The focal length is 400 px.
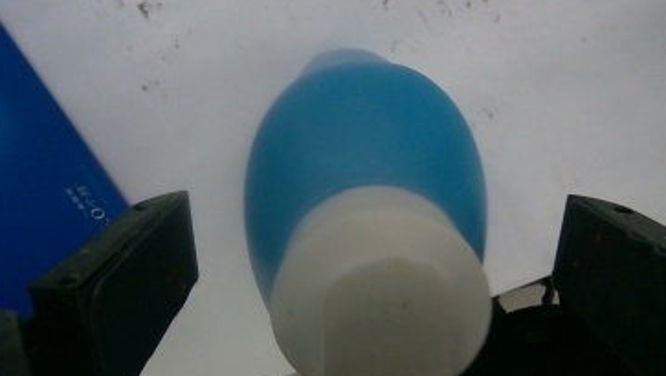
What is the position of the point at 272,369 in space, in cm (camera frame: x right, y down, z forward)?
(-4.2, 12.6, 27.8)

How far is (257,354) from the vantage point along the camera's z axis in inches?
10.83

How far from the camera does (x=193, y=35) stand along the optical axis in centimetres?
21.1

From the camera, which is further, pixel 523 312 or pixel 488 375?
pixel 523 312

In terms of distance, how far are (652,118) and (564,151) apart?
5.1 cm

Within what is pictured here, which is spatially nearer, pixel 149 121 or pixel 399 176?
pixel 399 176

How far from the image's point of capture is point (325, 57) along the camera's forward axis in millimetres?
210

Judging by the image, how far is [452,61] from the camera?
0.214 m

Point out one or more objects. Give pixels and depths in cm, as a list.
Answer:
- white cap (377,296): 5.0 cm

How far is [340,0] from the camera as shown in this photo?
8.07 inches

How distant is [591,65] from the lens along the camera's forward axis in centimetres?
21.4

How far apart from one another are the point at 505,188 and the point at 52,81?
0.265 m

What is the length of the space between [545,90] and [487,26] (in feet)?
0.161

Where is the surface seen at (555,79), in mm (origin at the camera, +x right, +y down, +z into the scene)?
(122, -59, 216)

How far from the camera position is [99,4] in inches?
8.14

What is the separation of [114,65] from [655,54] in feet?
0.965

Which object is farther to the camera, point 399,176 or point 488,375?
point 488,375

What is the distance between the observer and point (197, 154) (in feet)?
0.763
